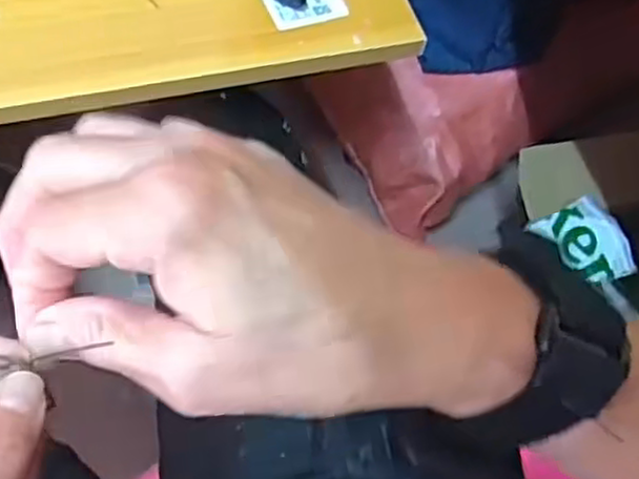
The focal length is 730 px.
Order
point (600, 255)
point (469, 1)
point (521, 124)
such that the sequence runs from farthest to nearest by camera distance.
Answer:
point (521, 124) > point (469, 1) > point (600, 255)

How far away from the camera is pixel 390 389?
194 millimetres

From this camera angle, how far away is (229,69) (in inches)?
17.83

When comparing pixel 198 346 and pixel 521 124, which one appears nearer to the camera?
pixel 198 346

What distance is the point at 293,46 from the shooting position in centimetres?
46.5

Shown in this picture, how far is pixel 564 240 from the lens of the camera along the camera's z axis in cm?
71.4

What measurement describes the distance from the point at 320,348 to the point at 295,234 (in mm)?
29

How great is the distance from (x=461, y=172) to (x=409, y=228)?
94mm

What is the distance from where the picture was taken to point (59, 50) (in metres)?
0.435

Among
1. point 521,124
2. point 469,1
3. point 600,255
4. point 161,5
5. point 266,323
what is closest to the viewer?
point 266,323

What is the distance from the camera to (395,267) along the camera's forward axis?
7.64 inches

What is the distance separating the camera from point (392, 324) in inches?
7.36

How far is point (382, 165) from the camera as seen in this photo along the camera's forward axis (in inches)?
35.88

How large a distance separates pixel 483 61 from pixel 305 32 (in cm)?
41.6

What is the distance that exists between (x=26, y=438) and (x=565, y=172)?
2.102 feet

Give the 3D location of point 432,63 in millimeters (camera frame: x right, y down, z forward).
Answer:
(128, -203, 867)

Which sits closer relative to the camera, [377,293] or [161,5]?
[377,293]

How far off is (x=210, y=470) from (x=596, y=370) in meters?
0.283

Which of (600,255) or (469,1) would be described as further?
(469,1)

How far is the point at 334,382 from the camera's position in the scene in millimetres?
188

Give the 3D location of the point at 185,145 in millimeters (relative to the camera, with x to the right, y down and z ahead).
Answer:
(-36, -25, 193)

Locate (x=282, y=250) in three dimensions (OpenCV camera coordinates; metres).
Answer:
(-0.009, 0.003, 0.182)

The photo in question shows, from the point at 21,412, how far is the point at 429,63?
0.745m
